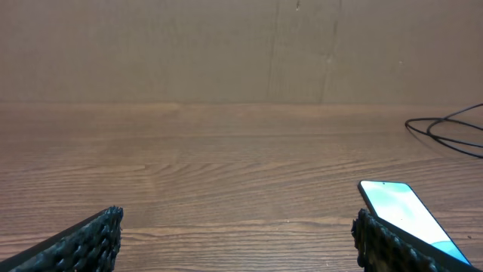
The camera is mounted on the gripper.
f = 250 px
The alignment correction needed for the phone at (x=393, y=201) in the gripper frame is 20.8 centimetres right and 15.4 centimetres down.
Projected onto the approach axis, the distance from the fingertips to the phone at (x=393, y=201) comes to 19.1 centimetres.
